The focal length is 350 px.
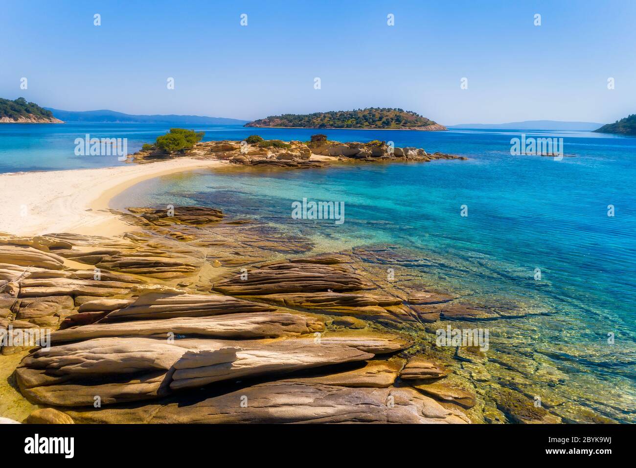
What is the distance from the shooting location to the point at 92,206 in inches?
1100

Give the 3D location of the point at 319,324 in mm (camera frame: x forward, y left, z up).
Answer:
(12906, -45, -3347)

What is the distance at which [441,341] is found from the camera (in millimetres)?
12523

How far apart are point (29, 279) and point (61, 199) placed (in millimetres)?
19426

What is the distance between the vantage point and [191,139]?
70.8m

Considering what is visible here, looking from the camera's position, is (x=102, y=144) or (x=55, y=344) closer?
(x=55, y=344)

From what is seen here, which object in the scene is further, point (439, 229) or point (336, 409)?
point (439, 229)

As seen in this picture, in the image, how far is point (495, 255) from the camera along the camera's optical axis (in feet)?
71.1

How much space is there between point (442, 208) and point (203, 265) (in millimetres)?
25795

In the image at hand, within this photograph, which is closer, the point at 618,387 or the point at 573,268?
the point at 618,387

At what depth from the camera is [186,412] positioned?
8305mm

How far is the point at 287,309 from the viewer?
14.0m

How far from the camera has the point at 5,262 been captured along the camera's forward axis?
14.2 m

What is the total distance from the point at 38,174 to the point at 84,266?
111ft

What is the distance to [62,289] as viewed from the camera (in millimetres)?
13195

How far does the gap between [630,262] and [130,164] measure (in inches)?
2330

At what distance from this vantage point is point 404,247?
895 inches

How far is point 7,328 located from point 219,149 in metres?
62.7

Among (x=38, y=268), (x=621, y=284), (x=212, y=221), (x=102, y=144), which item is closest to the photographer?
(x=38, y=268)

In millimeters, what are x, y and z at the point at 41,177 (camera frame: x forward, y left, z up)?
(38375, 30449, 6230)

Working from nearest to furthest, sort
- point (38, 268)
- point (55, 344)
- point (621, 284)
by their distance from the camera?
point (55, 344) → point (38, 268) → point (621, 284)

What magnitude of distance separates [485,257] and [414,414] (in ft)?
50.4

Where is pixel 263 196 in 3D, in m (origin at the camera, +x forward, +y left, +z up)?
(37.91, 5.94, 4.08)
